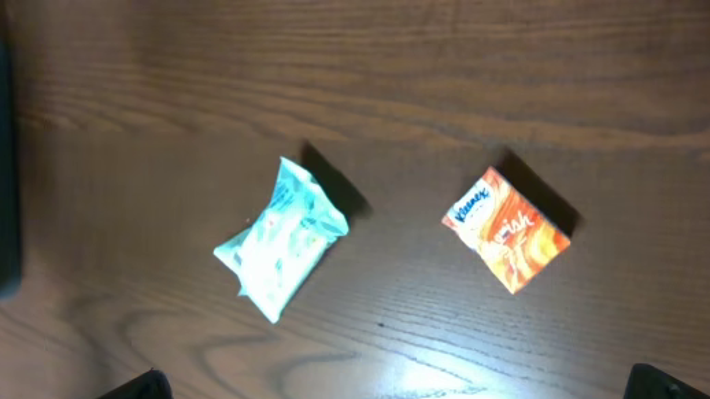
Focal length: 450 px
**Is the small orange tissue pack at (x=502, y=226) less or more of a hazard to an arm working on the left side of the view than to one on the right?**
less

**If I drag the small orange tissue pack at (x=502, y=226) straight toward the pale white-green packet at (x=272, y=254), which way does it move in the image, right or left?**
left

